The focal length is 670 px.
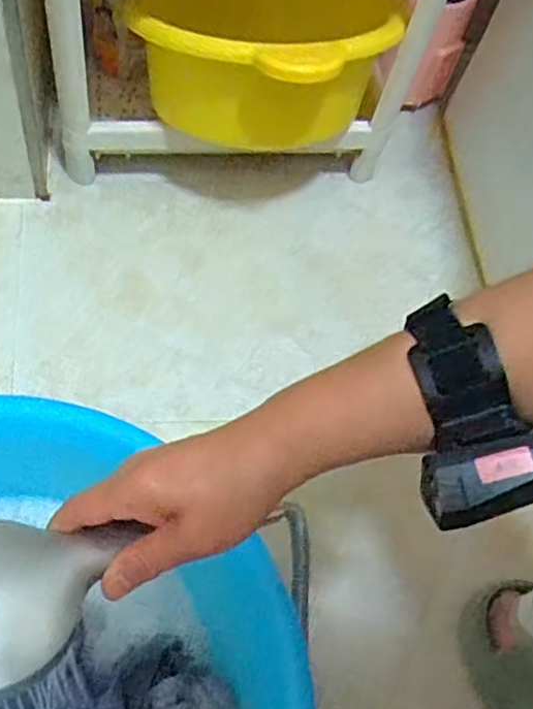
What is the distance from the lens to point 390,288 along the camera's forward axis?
2.554ft

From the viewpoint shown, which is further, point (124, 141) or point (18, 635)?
point (124, 141)

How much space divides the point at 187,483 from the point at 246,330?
15.88 inches

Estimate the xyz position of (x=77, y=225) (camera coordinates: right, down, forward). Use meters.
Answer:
(-0.210, -0.135, 0.732)

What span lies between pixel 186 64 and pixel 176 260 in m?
0.190

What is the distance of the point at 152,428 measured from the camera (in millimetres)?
639

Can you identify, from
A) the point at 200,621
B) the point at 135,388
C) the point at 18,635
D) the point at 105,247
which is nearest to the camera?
the point at 18,635

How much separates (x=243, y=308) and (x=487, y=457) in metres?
0.447

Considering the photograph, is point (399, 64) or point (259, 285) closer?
point (259, 285)

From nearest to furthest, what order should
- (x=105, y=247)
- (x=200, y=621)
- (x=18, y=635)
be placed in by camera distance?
(x=18, y=635) → (x=200, y=621) → (x=105, y=247)

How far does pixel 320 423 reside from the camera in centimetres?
33.1

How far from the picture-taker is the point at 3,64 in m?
0.617

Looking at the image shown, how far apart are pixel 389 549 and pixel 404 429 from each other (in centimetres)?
30.0

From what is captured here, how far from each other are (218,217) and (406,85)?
0.307m

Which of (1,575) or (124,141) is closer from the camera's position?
(1,575)

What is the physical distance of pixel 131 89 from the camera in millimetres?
824

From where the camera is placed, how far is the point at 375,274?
2.580 feet

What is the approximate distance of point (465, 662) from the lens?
53.0 centimetres

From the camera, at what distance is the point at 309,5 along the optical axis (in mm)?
769

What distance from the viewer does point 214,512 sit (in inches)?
12.56

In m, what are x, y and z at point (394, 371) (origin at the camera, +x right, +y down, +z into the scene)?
(0.059, 0.011, 0.337)

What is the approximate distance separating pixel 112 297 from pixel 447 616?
0.442 metres

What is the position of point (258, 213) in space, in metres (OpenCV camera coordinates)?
(-0.016, -0.152, 0.793)
